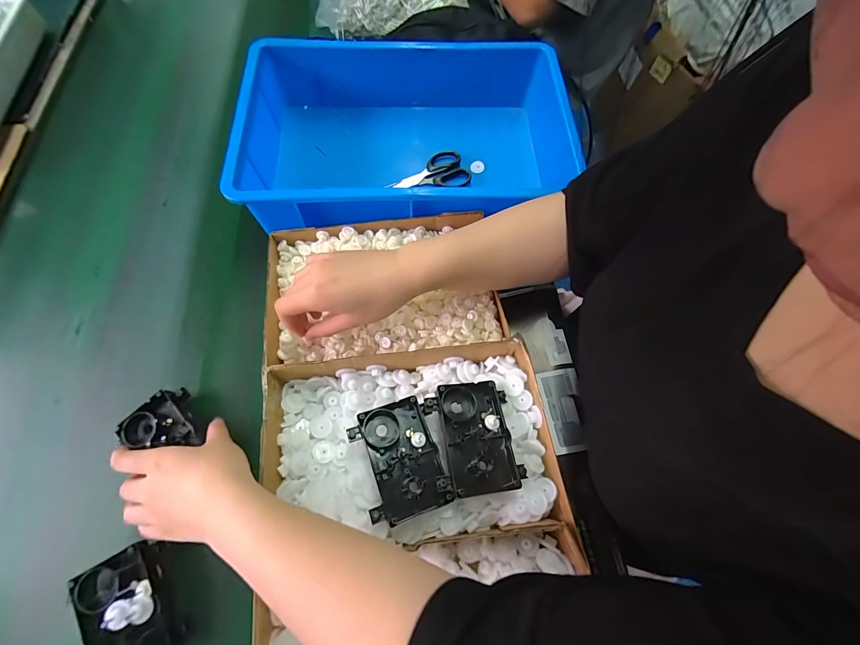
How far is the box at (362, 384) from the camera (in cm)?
35.2
